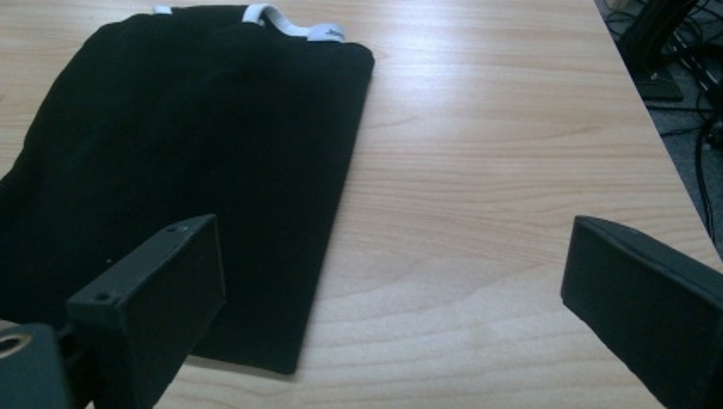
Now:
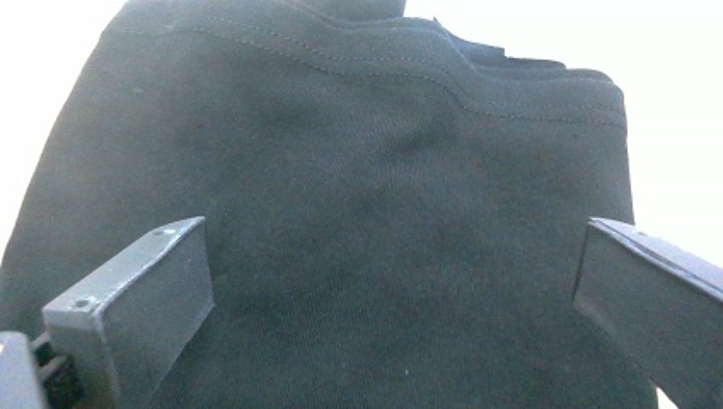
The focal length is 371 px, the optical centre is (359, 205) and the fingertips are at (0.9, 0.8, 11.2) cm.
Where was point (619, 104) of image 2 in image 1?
[370, 60]
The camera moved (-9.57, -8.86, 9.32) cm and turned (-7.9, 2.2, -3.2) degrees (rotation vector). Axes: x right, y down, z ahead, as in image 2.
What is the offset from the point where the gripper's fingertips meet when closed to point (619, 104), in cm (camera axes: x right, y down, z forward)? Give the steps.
In image 1: (370, 60)
Lens distortion: small
With the camera's turn undone = (370, 60) rotated by (7.9, -2.2, 3.2) degrees = (366, -2)
Shift in x = 366 - 619 = -253 px
Pixels from centre = 366 - 359 = 7 px
Depth = (focal length * move right - pixels from centre * move ahead) / shift = (371 * (-9.57) - 7 * 9.32) / (-253) = (-3550.47 - 65.24) / (-253) = -3615.71 / (-253) = 14.3 cm
Right of the camera = (x - centre x) * depth / focal length = (619 - 359) * 14.3 / 371 = 10.0 cm
Down from the camera = (y - centre y) * depth / focal length = (104 - 205) * 14.3 / 371 = -3.9 cm
From the fingertips = (right, down, depth) - fingertips = (10.0, -3.9, 14.3) - (0.9, 0.8, 11.2) = (9.1, -4.7, 3.1) cm
Would the fingertips close on that exact spot? no
